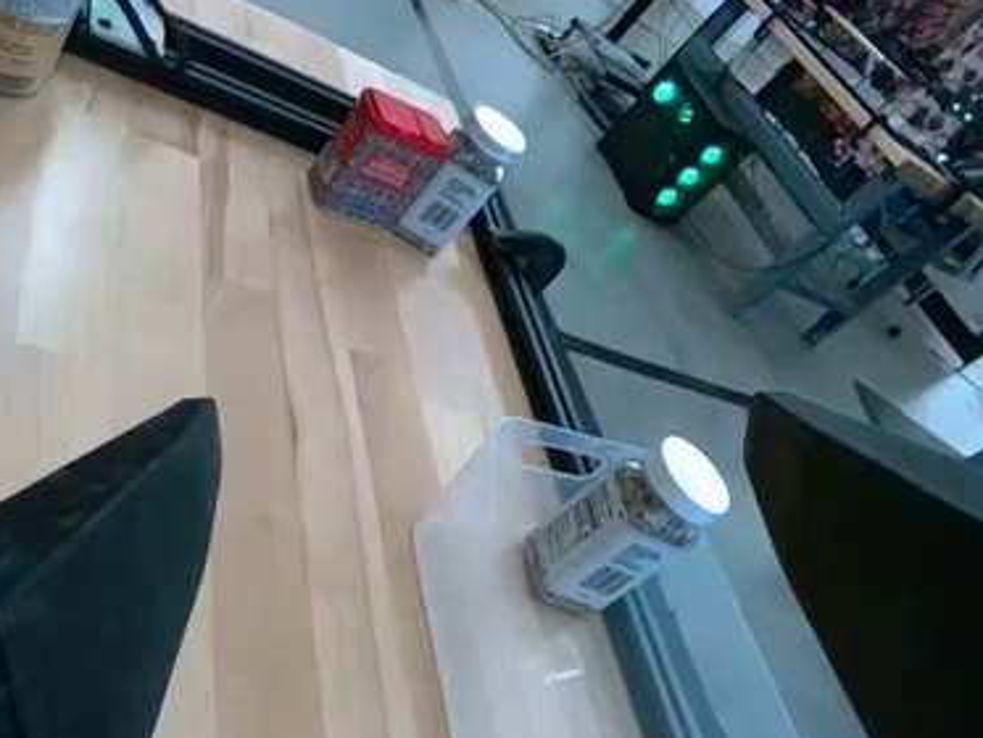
left or right to line up w/ the white-lidded jar at [625, 523]?
A. right
B. left
Answer:
A.
Along the approach axis only, how far from the fingertips to the white-lidded jar at [625, 523]?
A. 26.0 cm
B. 13.2 cm
C. 100.3 cm
D. 51.0 cm
Answer:
A.
how about the white-lidded jar at [625, 523], up or down from the gripper's centerline in the gripper cam?
A. down
B. up
Answer:
A.
